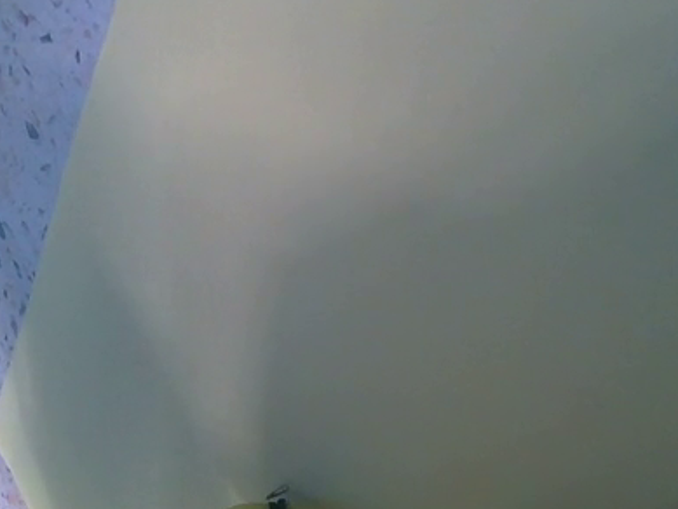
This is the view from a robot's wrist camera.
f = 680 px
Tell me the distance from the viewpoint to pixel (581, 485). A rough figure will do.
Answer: Maybe 7 centimetres.
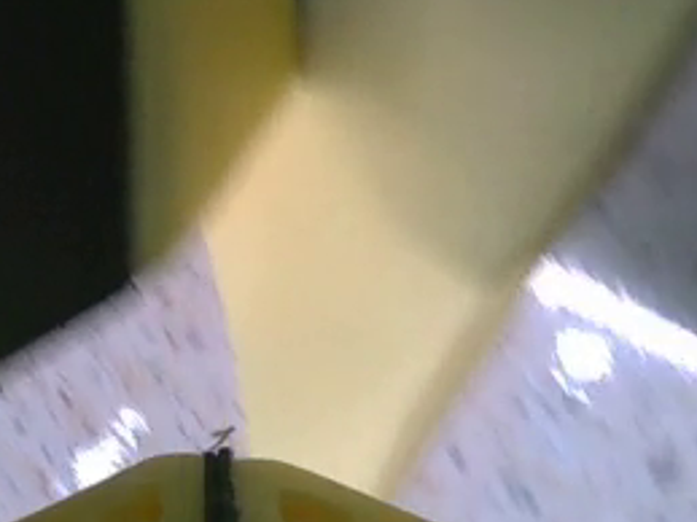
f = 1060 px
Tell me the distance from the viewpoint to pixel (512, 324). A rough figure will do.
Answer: Maybe 13 centimetres.
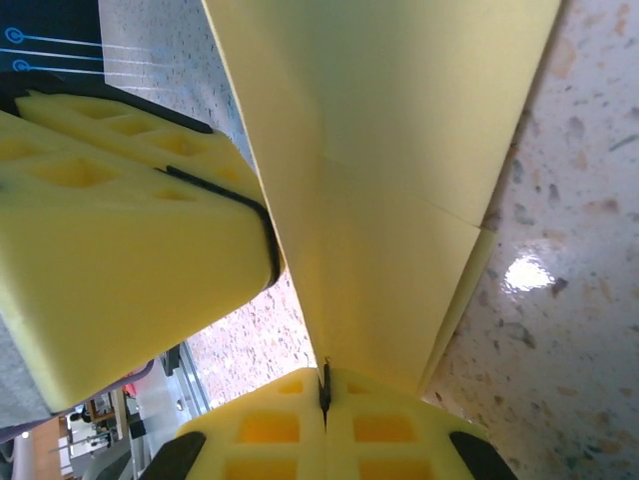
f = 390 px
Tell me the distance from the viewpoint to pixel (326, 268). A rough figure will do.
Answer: Maybe 10 centimetres.
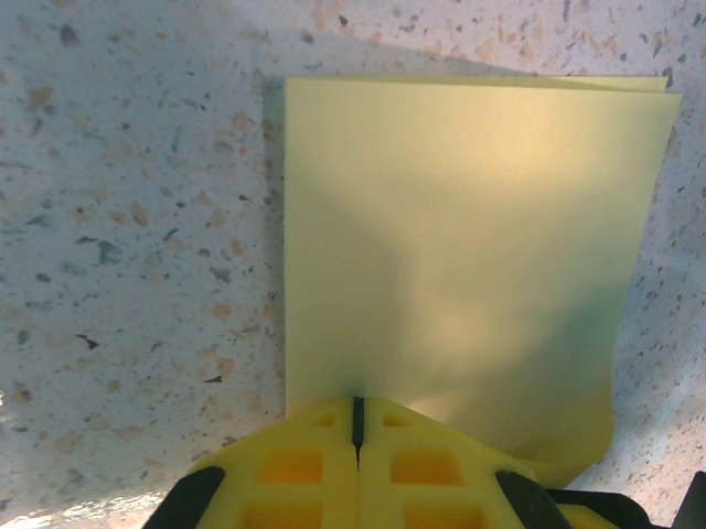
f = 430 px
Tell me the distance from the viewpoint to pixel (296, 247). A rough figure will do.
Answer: Maybe 7 centimetres.
